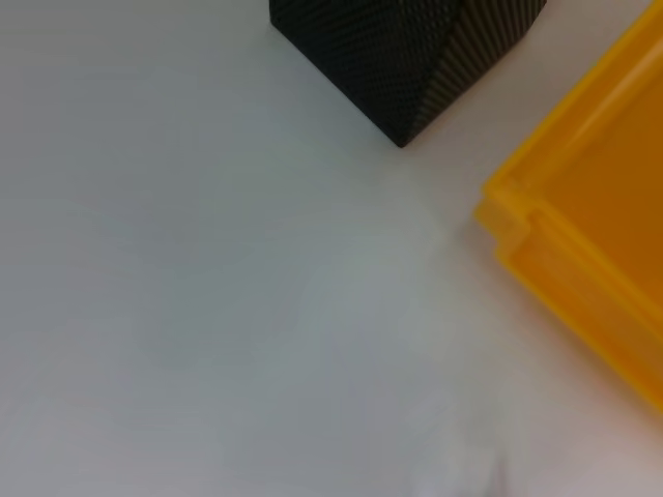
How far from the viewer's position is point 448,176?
231 millimetres

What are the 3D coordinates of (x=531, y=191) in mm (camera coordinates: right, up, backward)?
(50, 15, -163)

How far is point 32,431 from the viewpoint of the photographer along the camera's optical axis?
0.203m

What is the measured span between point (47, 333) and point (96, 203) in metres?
0.047

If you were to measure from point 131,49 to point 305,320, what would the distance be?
4.72 inches

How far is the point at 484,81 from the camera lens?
240mm

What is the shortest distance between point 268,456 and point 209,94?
5.11 inches

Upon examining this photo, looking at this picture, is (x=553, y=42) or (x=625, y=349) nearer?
(x=625, y=349)

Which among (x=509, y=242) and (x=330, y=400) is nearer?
(x=509, y=242)

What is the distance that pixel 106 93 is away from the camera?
0.755 feet

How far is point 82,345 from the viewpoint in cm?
21.0

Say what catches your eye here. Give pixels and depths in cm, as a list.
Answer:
- pen holder (414, 53): 17.6 cm

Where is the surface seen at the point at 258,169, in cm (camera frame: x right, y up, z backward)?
(-2.9, 2.9, -22.7)

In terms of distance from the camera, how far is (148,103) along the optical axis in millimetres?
230

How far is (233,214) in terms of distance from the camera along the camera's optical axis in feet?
0.731

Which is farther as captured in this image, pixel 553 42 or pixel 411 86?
pixel 553 42

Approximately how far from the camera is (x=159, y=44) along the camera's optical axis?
0.236 m

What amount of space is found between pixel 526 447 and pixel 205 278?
0.402 ft
